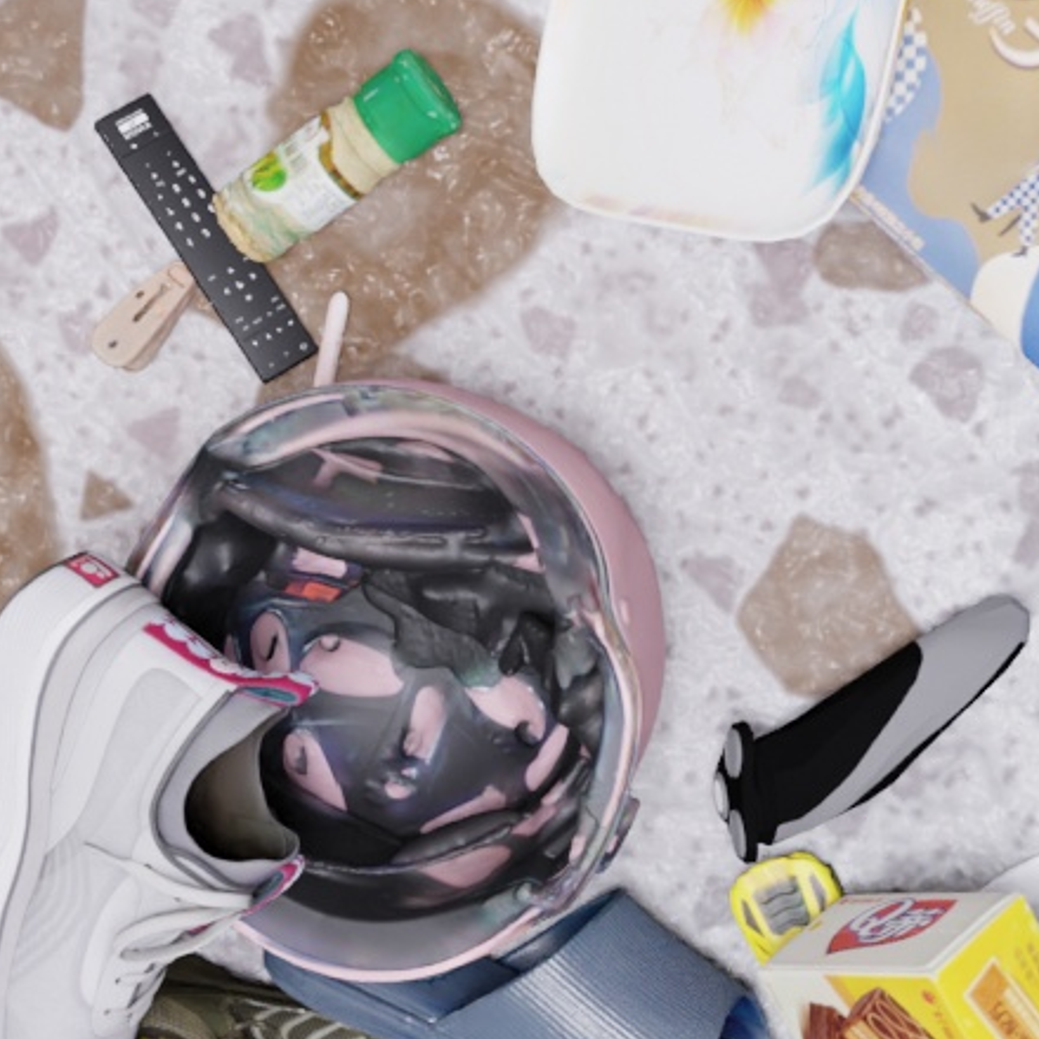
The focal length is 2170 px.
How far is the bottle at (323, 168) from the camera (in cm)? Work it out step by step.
Endpoints: (227, 237), (442, 81)
Actual size: about 11.6 cm
Size in pixels = sqrt((442 - 227)^2 + (237 - 81)^2) = 266 px
Distance from the camera = focal length * actual size / size in pixels = 2170 * 11.6 / 266 = 94.6 cm
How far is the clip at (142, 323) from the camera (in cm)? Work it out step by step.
Endpoints: (188, 270), (102, 362)
Actual size: about 5.7 cm
Size in pixels = sqrt((188 - 102)^2 + (362 - 270)^2) = 126 px
Distance from the camera = focal length * actual size / size in pixels = 2170 * 5.7 / 126 = 98.2 cm
